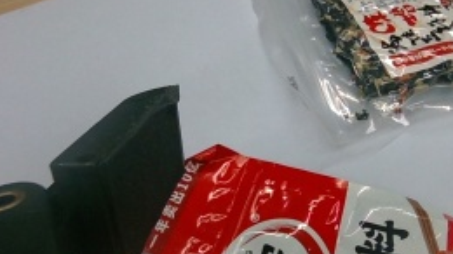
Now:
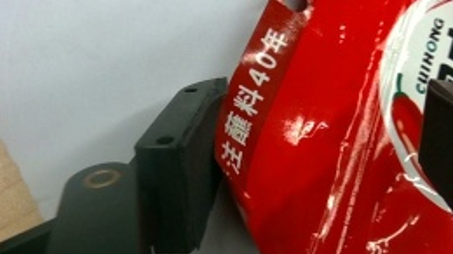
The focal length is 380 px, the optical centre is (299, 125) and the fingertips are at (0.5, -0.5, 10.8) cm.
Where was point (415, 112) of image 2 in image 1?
out of view
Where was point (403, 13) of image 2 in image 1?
[224, 250]
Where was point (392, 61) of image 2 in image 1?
out of view
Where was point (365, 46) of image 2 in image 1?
out of view
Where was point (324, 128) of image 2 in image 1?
out of view
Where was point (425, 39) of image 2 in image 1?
out of view
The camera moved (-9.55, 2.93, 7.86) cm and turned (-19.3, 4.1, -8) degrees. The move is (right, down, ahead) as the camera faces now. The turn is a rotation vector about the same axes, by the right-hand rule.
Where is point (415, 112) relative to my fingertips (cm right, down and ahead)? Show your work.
Match in image 1: out of view, so can't triangulate
Estimated depth ≈ 12.0 cm
Right of the camera = (x − centre x) × depth ÷ focal length = (415 − 299) × 12.0 ÷ 380 = 3.7 cm
Down from the camera = (y − centre y) × depth ÷ focal length = (112 − 125) × 12.0 ÷ 380 = -0.4 cm
Offset = (right, down, depth) − fingertips = (3.7, -0.4, 12.0) − (0.5, -0.5, 10.8) = (3.2, 0.1, 1.2) cm
Between the fingers? maybe
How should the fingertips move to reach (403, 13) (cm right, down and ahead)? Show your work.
Match in image 1: (224, 250)
Lens distortion: small
Corrected for the turn = (224, 250) rotated by (19.3, -4.1, 8) degrees = (192, 106)
Parallax in x = 192 − 403 = -211 px
Pixels from centre = 192 − 299 = -107 px
Depth = (focal length × move right − pixels from centre × move ahead) ÷ parallax = (380 × (-9.55) − (-107) × 7.86) ÷ (-211) = (-3629 − (-841.02)) ÷ (-211) = -2787.98 ÷ (-211) = 13.2 cm
Right of the camera = (x − centre x) × depth ÷ focal length = (403 − 299) × 13.2 ÷ 380 = 3.6 cm
Down from the camera = (y − centre y) × depth ÷ focal length = (13 − 125) × 13.2 ÷ 380 = -3.9 cm
Offset = (right, down, depth) − fingertips = (3.6, -3.9, 13.2) − (0.5, -0.5, 10.8) = (3.1, -3.4, 2.4) cm
Between the fingers? no
